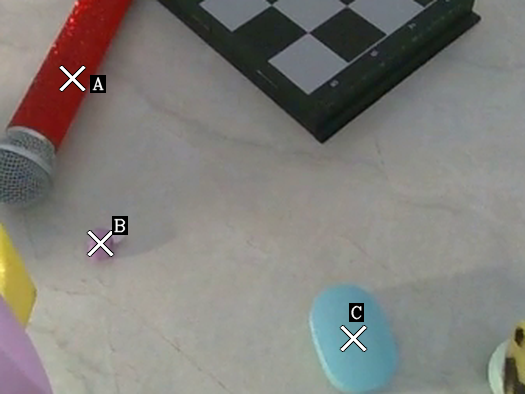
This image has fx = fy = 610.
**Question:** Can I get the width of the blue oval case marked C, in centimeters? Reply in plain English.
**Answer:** The blue oval case marked C is roughly 4.4cm across.

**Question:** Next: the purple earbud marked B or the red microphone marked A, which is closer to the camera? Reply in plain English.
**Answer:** Of the two, the purple earbud marked B and the red microphone marked A, the one nearest the camera is the purple earbud.

